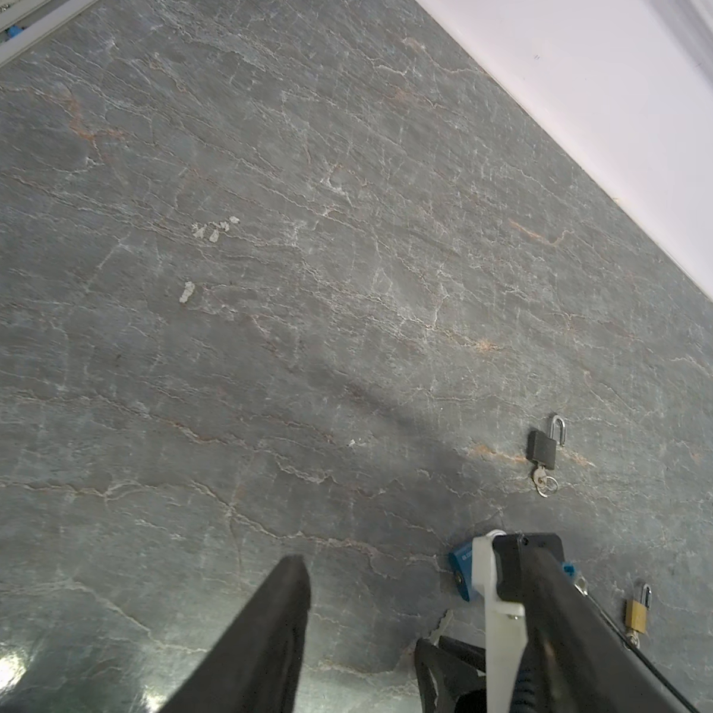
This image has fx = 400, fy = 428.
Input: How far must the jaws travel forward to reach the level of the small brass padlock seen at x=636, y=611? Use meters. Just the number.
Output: 0.194
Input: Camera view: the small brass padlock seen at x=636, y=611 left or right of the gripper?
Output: right
